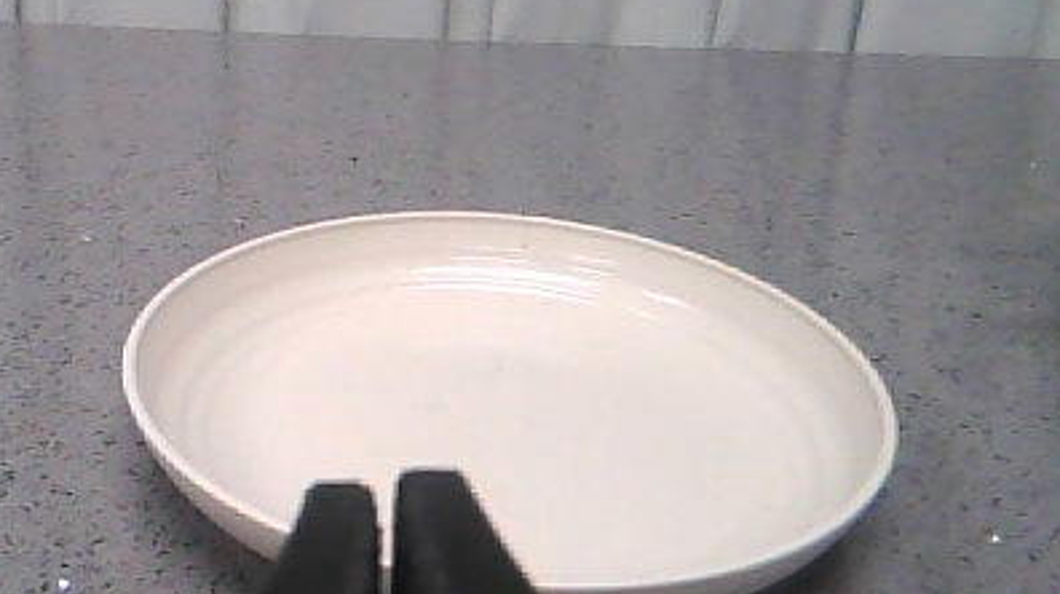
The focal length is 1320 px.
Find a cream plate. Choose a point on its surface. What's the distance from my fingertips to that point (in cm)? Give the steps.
Where the fingertips would meet: at (381, 562), depth ≈ 12.0 cm
Cream plate: at (659, 426), depth ≈ 36.7 cm
Forward = object depth − fingertip depth = 36.7 − 12.0 = 24.7 cm
Right of the fingertips ≈ 7.7 cm
Down from the fingertips ≈ 2.4 cm
Distance = √(forward² + right² + down²) = √(24.7² + 7.7² + 2.4²) = 26.0 cm
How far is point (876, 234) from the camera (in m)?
0.525
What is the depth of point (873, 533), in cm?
33.6
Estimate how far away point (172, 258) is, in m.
0.478
